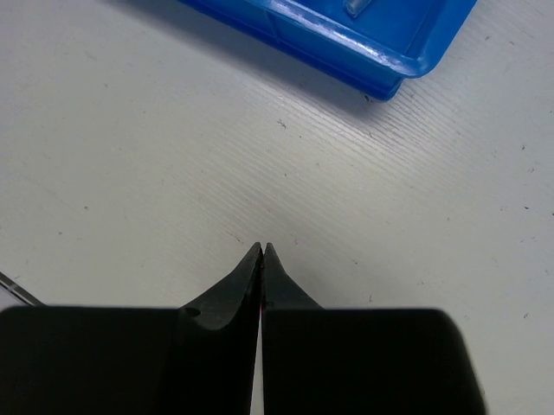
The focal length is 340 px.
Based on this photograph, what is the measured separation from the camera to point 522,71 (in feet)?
0.72

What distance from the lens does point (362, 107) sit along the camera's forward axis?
0.778 feet

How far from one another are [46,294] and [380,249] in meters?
0.29

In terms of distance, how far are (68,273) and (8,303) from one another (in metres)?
0.07

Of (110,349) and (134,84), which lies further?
(134,84)

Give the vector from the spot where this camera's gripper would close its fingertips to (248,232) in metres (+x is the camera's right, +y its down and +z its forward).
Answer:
(-0.016, -0.002, 0.112)

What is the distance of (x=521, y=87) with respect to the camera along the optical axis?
8.67 inches

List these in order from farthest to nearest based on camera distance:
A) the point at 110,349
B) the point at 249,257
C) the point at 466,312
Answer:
the point at 466,312 > the point at 249,257 > the point at 110,349

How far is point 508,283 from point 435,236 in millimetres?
61

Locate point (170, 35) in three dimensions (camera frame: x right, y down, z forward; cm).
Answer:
(-8.0, -13.2, 25.0)

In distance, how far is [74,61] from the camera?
0.867ft

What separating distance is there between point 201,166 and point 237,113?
0.05 meters

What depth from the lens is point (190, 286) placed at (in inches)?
10.83

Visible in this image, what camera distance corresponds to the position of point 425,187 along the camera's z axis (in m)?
0.24

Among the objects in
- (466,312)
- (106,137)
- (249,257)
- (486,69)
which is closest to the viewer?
(249,257)

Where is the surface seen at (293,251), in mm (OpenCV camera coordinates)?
(12, 29, 258)

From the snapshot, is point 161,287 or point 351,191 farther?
point 161,287

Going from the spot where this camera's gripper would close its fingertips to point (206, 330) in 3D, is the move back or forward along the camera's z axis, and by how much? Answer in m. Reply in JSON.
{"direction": "back", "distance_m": 0.108}

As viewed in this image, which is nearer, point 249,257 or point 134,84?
point 249,257

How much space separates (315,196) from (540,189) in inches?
5.97

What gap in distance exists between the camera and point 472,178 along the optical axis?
232 millimetres

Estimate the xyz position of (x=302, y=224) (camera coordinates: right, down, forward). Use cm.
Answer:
(1.9, 0.9, 25.4)

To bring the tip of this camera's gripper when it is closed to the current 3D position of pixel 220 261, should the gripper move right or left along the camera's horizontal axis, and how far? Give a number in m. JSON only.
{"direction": "left", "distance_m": 0.039}

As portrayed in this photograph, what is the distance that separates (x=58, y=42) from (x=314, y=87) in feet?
0.68

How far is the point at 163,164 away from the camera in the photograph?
0.27m

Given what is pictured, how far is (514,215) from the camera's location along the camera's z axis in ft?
0.76

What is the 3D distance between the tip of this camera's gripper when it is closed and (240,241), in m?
0.12
